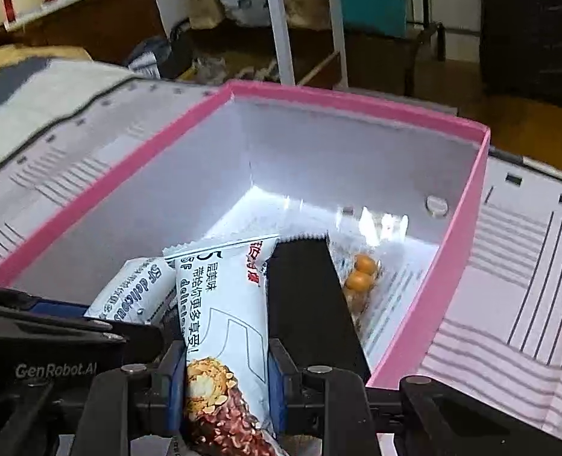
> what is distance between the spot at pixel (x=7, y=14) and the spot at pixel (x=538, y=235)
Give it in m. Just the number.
1.206
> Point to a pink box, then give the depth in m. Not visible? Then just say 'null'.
(x=110, y=188), 0.268 metres
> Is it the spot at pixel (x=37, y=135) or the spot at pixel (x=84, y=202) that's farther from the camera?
spot at pixel (x=37, y=135)
